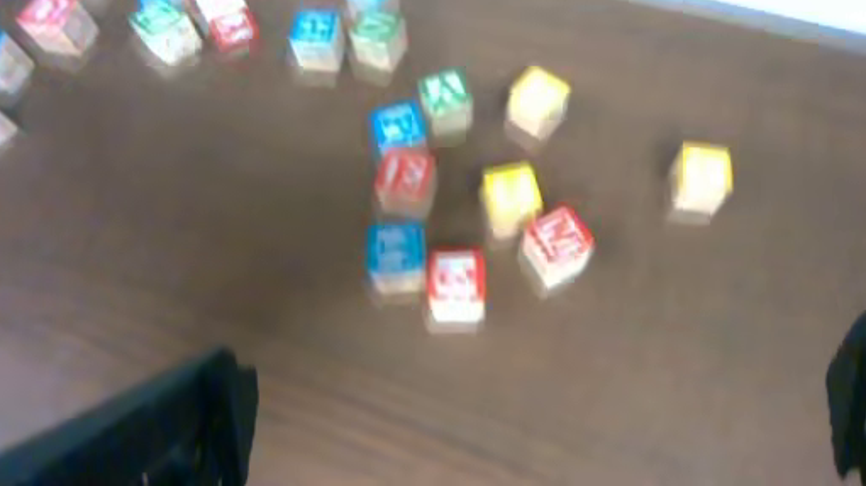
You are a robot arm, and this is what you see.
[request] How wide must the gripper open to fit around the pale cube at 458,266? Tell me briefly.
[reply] Best guess: 3.2 cm.
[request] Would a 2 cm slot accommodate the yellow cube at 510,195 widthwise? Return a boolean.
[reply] False
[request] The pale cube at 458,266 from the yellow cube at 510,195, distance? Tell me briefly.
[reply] Somewhere around 5.5 cm.
